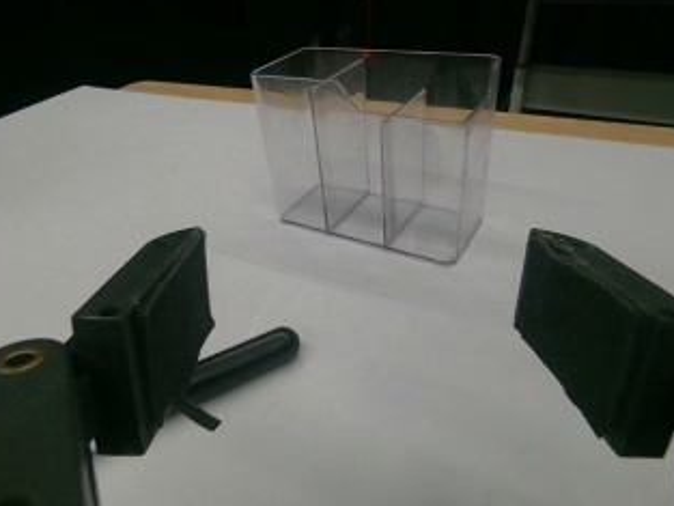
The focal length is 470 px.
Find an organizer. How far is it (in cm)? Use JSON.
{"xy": [375, 115], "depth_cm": 23.6}
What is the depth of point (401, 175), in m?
0.248
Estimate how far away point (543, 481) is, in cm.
16.8
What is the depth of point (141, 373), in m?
0.075
